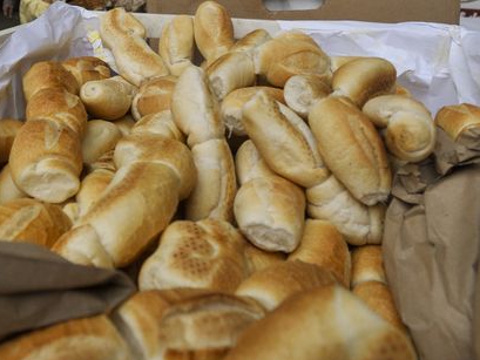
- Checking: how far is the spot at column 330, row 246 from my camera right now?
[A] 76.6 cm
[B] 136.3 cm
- [A] 76.6 cm
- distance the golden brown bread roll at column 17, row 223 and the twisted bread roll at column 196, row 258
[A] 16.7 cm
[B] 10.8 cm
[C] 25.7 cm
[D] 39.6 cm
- [A] 16.7 cm
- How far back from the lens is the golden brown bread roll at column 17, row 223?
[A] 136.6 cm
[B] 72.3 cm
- [B] 72.3 cm
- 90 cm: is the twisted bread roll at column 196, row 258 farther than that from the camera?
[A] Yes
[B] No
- [B] No
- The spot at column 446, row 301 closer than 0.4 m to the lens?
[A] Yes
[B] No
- [B] No
